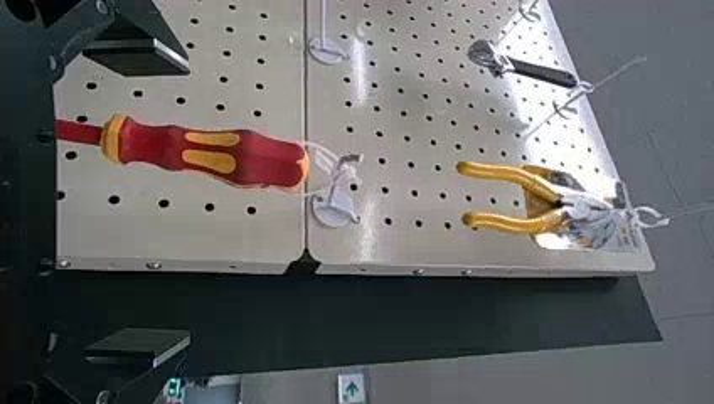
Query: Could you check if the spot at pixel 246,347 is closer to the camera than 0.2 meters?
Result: no
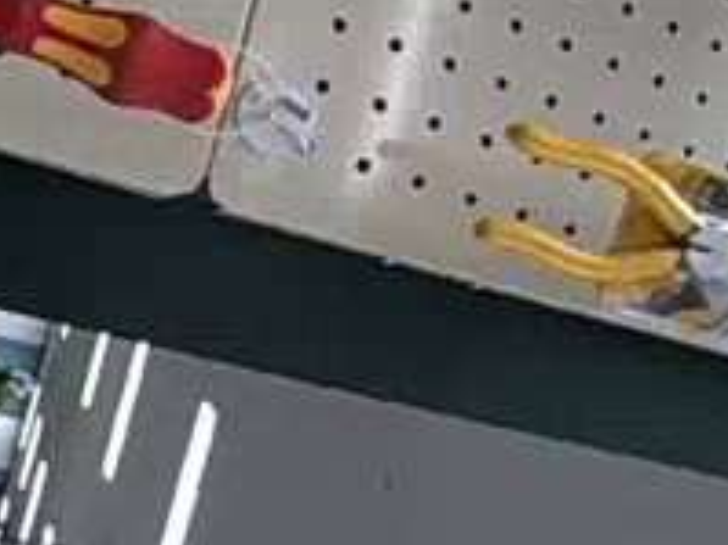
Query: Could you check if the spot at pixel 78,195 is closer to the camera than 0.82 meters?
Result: yes
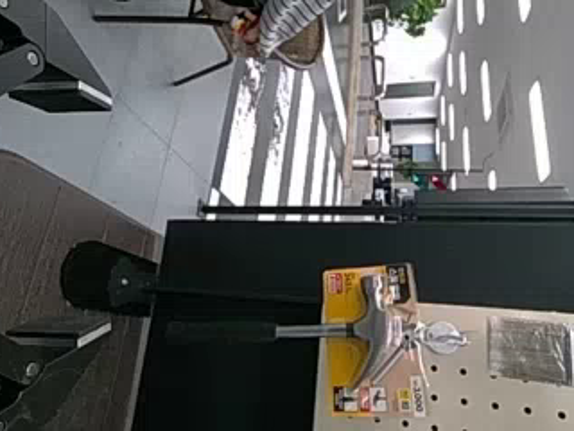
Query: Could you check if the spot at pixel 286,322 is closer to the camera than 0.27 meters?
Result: no
